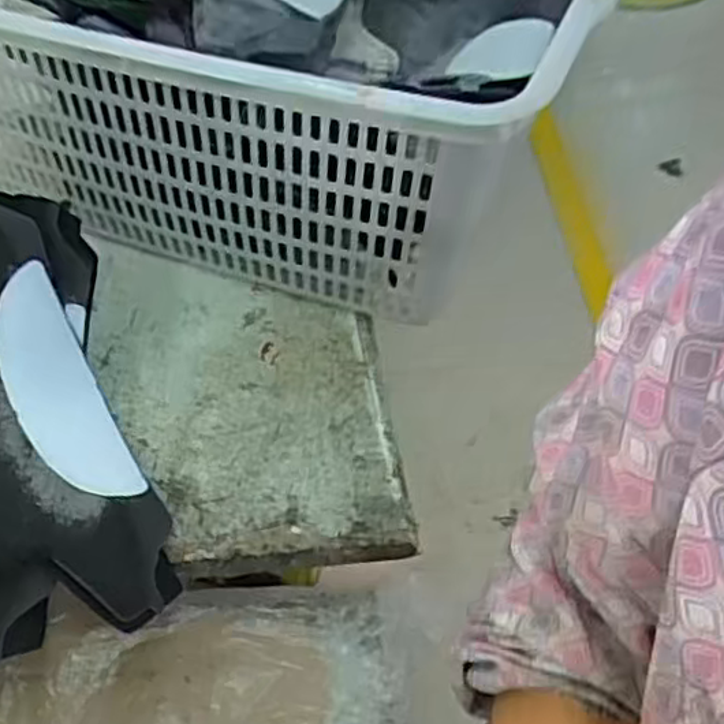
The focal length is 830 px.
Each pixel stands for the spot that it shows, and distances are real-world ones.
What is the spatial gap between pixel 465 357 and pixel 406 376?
0.751 feet

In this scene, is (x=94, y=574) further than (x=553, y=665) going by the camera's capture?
Yes

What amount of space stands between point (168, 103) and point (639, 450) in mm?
458

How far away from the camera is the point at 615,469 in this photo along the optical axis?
1.029 feet

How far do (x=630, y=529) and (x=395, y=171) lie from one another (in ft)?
1.233

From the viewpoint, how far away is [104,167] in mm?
720

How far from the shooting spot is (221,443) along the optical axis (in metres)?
0.687

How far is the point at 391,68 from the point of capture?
819mm

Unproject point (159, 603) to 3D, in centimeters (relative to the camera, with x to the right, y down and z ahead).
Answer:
(-14.8, 17.6, 57.6)

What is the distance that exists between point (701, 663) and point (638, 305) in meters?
0.118

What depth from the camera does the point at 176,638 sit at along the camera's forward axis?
64.2 cm

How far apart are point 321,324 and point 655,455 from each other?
500 mm

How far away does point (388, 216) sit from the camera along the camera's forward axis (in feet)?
2.200

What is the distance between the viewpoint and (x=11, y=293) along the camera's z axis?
65.2cm

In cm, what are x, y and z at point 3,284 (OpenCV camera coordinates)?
(-29.5, -6.5, 65.7)

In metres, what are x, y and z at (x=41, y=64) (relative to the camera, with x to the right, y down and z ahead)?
(-0.250, -0.227, 0.648)

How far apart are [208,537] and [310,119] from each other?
0.309 metres

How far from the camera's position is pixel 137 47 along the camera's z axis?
0.593 meters

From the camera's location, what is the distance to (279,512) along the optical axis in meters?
0.651
